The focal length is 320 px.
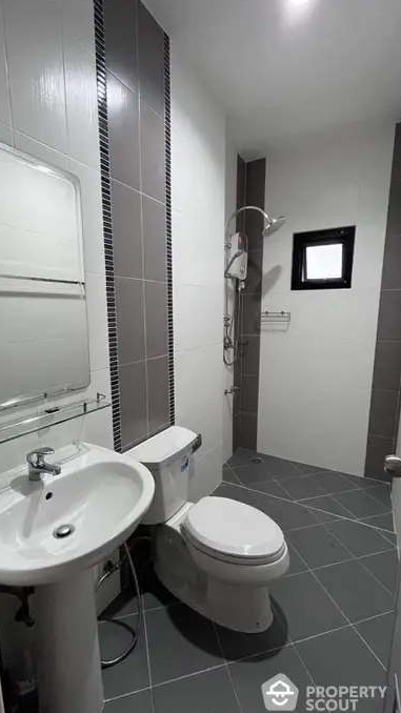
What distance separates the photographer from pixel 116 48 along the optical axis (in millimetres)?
1270

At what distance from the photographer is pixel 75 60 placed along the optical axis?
1.10m

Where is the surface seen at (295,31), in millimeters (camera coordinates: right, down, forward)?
(449, -1544, 1507)

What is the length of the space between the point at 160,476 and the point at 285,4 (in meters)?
2.13

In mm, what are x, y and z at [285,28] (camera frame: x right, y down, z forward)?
(401, -1543, 1496)

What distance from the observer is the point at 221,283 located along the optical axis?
221 cm

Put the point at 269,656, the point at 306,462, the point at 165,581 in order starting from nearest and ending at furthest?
the point at 269,656 < the point at 165,581 < the point at 306,462

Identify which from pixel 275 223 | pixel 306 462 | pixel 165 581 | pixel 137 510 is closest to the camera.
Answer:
pixel 137 510

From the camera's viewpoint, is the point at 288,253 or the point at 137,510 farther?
the point at 288,253

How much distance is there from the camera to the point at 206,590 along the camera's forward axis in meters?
1.36

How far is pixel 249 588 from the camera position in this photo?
1.29 meters

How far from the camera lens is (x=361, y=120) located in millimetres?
2229

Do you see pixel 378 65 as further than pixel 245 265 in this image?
No

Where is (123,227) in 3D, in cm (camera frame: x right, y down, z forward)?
(-33, -56, 136)

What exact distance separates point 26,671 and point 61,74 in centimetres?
201

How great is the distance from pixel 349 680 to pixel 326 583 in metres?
0.44

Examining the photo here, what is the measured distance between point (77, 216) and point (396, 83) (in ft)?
6.69

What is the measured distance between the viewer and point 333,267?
8.31 feet

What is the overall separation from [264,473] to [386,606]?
1.22m

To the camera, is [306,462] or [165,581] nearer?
[165,581]

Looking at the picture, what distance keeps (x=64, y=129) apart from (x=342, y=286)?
6.97 feet

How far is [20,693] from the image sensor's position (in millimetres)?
1039

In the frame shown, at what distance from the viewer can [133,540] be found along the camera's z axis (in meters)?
1.56
